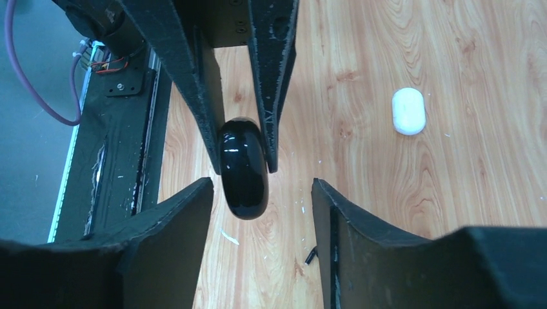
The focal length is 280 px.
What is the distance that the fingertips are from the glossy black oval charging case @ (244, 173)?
Something like 0.8 inches.
